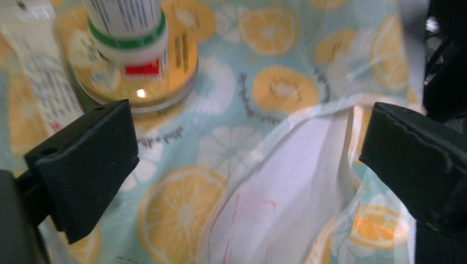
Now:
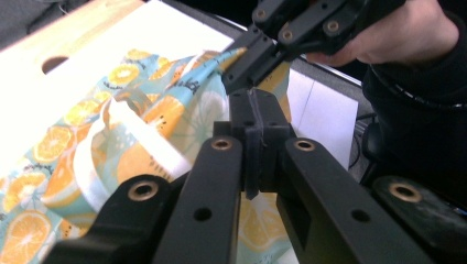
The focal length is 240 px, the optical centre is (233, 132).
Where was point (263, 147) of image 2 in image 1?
moved
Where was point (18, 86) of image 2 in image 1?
out of view
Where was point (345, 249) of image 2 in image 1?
on the gripper
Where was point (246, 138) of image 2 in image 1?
moved
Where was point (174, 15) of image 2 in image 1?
out of view
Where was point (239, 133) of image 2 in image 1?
moved
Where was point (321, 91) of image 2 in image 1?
out of view
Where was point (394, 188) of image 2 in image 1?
on the gripper
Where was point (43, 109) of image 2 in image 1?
out of view
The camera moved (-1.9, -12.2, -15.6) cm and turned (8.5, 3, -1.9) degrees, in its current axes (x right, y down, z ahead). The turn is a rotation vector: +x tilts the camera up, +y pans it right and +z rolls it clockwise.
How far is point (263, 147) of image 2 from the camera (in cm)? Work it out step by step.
Match in image 1: it moved, so can't triangulate
Estimated depth ≈ 8.2 cm
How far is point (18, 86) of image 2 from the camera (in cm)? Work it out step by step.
Match in image 1: out of view, so can't triangulate
Estimated depth ≈ 36.0 cm
